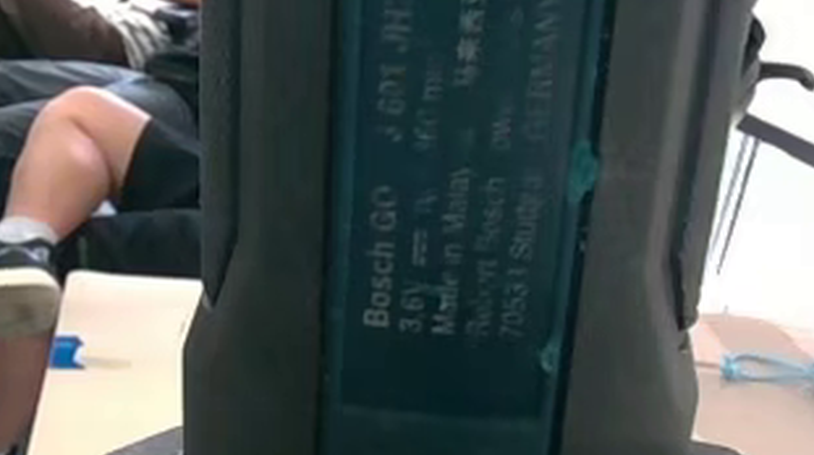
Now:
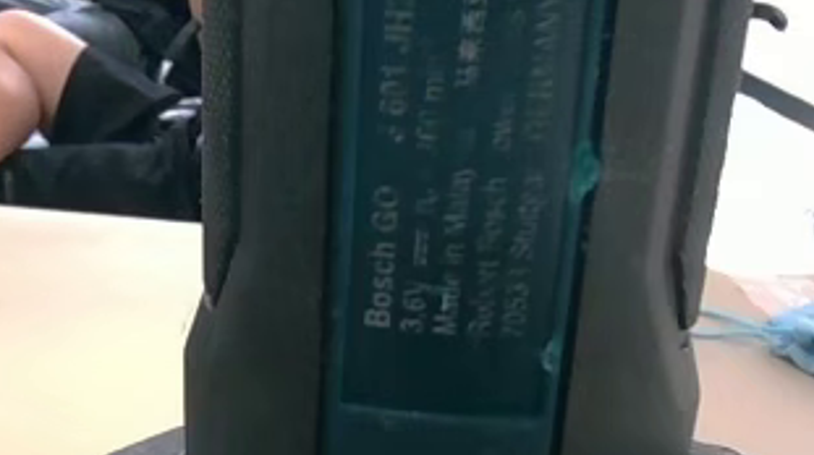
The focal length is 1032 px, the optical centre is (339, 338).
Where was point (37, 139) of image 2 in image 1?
[107, 207]
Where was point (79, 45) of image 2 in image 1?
[144, 118]
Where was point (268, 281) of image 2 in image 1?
on the gripper
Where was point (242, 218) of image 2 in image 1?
on the gripper
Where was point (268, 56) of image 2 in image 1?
on the gripper
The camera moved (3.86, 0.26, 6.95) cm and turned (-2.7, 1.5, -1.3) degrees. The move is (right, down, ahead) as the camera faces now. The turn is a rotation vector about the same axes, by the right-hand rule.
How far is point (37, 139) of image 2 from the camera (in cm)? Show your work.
Match in image 1: (107, 207)
Lens distortion: small
Without the rotation = (107, 207) rotated by (2.7, -1.5, 1.3) degrees = (80, 151)
Parallax in x = 80 - 37 = 43 px
Pixels from centre = 80 - 339 = -259 px
Depth = (focal length · move right - pixels from centre · move ahead) / parallax = (1032 · 3.86 - (-259) · 6.95) / 43 = (3983.52 - (-1800.05)) / 43 = 5783.57 / 43 = 134.5 cm
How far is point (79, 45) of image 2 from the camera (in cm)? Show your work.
Match in image 1: (144, 118)
Lens distortion: small
Without the rotation = (144, 118) rotated by (2.7, -1.5, 1.3) degrees = (119, 61)
Parallax in x = 119 - 79 = 40 px
Pixels from centre = 119 - 339 = -220 px
Depth = (focal length · move right - pixels from centre · move ahead) / parallax = (1032 · 3.86 - (-220) · 6.95) / 40 = (3983.52 - (-1529)) / 40 = 5512.52 / 40 = 137.8 cm
